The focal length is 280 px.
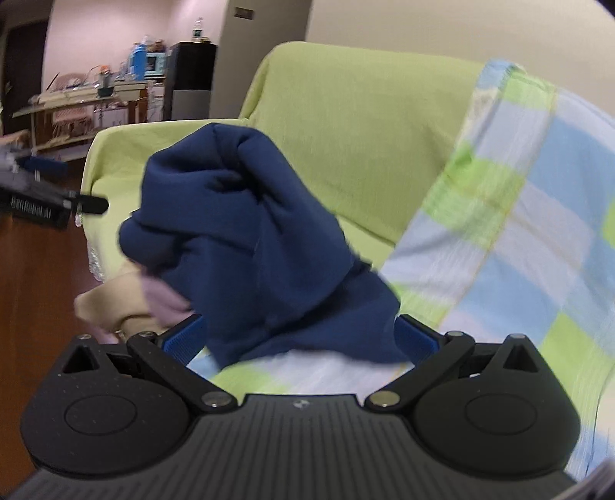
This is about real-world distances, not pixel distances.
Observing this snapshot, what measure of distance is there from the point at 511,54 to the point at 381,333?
851 millimetres

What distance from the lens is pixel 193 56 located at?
5.429 feet

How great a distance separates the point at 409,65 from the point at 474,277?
0.495 meters

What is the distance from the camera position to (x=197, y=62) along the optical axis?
1704mm

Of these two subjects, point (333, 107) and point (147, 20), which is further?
point (147, 20)

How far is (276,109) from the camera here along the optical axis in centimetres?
87.7

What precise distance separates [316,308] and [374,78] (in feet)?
1.950

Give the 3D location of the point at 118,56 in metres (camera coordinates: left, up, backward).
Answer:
(2.106, 2.224, -2.328)

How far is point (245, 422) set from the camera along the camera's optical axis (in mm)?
49

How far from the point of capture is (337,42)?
1.011m

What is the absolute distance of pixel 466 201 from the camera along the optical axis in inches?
16.23

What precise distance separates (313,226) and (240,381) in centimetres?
16.7

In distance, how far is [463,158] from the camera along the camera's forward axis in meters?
0.422

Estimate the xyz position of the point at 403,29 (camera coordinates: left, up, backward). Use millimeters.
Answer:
(-368, 770, -762)

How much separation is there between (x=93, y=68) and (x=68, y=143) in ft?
4.294

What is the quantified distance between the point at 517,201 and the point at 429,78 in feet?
1.090

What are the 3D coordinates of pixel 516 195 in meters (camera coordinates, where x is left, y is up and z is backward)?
(-0.356, 0.085, -0.372)

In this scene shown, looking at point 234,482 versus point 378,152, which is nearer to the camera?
point 234,482

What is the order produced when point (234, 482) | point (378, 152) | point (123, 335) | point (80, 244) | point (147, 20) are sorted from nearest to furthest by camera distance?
point (234, 482) < point (123, 335) < point (378, 152) < point (80, 244) < point (147, 20)

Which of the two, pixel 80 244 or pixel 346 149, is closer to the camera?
pixel 346 149

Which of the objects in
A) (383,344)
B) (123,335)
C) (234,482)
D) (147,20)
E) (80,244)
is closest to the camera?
(234,482)

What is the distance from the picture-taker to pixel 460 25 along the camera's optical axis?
1.958 ft

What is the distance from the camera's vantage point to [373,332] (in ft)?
0.916
